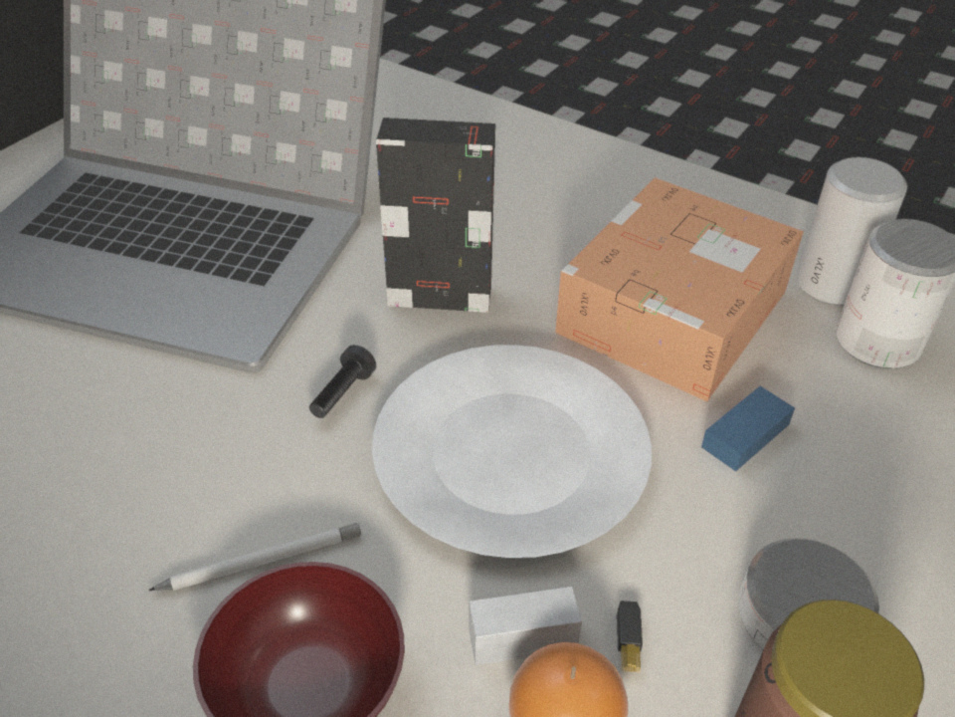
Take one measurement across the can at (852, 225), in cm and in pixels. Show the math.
Physical size ≈ 13.3 cm
Opposite edges: (826, 303), (874, 160)
Size in pixels = √((874 − 826)² + (303 − 160)²) = 151 px
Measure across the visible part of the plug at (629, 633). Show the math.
Physical size ≈ 4.7 cm
Opposite edges: (629, 601), (629, 671)
Size in pixels = 671 − 601 = 70 px
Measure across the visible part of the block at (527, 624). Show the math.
Physical size ≈ 7.2 cm
Opposite edges: (469, 633), (580, 617)
Size in pixels = √((580 − 469)² + (633 − 617)²) = 112 px
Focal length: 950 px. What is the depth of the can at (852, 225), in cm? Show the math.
Depth = focal length × physical size / size in pixels = 950 × 13.3 / 151 = 83.7 cm
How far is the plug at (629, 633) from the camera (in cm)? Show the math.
Depth = focal length × physical size / size in pixels = 950 × 4.7 / 70 = 63.8 cm
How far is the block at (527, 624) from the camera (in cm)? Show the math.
Depth = focal length × physical size / size in pixels = 950 × 7.2 / 112 = 61.1 cm
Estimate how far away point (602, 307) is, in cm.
79.9
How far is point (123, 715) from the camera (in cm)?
59.3
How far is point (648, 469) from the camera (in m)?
0.72
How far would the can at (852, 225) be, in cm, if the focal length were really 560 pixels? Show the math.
Depth = focal length × physical size / size in pixels = 560 × 13.3 / 151 = 49.3 cm
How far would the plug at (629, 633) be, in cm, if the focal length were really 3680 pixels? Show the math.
Depth = focal length × physical size / size in pixels = 3680 × 4.7 / 70 = 247.1 cm
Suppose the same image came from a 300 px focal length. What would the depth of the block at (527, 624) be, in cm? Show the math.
Depth = focal length × physical size / size in pixels = 300 × 7.2 / 112 = 19.3 cm
